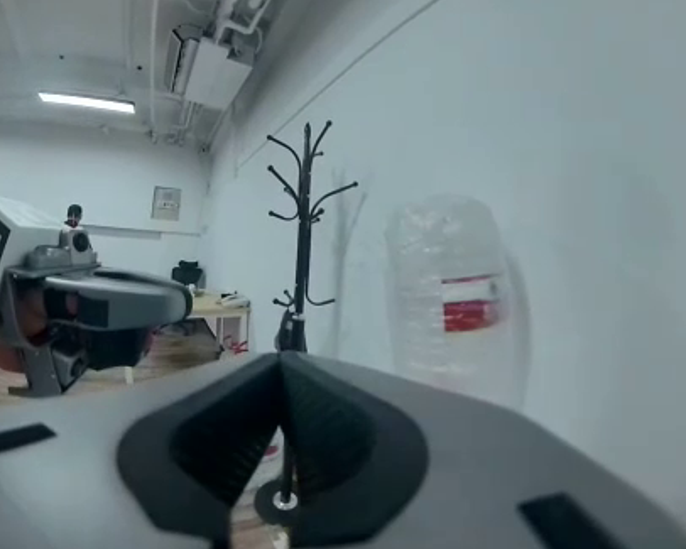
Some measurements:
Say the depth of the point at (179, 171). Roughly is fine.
342 centimeters
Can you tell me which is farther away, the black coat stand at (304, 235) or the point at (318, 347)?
the point at (318, 347)
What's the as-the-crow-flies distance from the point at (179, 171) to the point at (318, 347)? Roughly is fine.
394 centimeters
